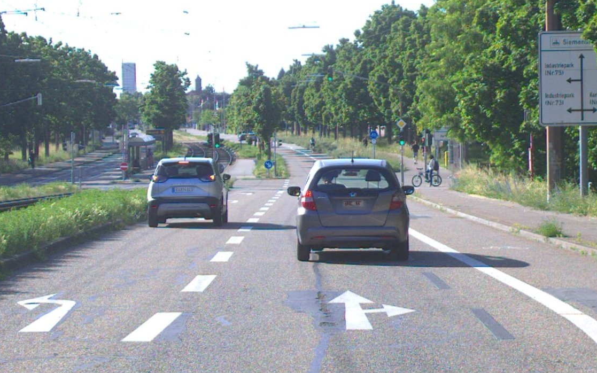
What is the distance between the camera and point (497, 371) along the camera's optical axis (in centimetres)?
1295

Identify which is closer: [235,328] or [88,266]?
[235,328]

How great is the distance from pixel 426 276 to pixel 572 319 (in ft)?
19.0

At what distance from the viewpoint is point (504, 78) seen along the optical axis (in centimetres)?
6553

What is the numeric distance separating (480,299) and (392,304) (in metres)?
0.94

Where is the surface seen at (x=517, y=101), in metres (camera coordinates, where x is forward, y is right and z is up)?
(64.84, 7.76, 2.99)

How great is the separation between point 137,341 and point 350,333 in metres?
1.88

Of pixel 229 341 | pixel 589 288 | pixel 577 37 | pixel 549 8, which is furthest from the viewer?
pixel 549 8

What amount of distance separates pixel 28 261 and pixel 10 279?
280 centimetres

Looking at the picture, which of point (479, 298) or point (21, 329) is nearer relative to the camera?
point (21, 329)

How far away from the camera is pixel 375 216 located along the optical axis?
26.0 m

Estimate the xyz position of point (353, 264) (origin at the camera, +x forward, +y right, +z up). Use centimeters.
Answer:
(2479, 74, -105)

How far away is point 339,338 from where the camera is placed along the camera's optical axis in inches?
598

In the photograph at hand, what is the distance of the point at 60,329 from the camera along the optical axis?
16250 millimetres

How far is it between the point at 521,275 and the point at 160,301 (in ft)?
18.0

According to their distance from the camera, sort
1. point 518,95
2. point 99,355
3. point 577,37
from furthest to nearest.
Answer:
point 518,95
point 577,37
point 99,355

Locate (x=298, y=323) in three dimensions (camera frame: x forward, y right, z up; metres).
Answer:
(16.64, 0.00, -1.23)

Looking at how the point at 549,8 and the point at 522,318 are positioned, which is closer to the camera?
the point at 522,318

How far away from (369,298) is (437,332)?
12.1 feet

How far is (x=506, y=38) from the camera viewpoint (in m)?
66.6

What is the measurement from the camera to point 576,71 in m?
49.8

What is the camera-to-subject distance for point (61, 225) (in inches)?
1177

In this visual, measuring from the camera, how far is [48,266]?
2503 cm
